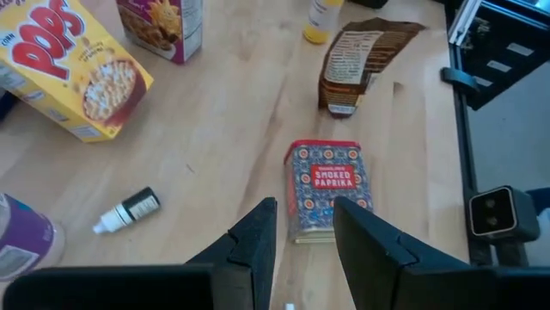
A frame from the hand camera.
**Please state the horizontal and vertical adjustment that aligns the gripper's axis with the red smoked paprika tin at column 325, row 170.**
3.0 cm to the right, 3.5 cm down.

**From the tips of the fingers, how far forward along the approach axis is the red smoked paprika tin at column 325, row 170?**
Approximately 12.1 cm.

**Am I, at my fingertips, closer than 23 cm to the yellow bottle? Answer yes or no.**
No.

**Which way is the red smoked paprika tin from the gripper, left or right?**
Right.

